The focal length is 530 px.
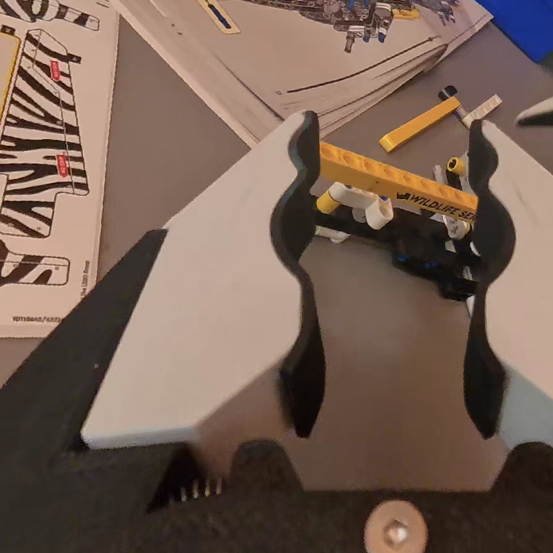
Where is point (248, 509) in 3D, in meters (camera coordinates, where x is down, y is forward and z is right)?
(0.022, 0.059, -0.001)

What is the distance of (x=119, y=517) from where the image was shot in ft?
0.217

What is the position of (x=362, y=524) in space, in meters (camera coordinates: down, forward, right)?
(0.023, 0.056, 0.009)

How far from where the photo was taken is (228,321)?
83mm

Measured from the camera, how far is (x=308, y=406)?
0.260 feet

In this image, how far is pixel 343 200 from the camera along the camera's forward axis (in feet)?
0.651

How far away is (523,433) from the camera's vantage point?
0.233ft

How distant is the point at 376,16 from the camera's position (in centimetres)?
29.6

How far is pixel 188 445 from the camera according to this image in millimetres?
71

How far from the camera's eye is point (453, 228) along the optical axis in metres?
0.231

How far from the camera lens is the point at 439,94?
1.088 feet
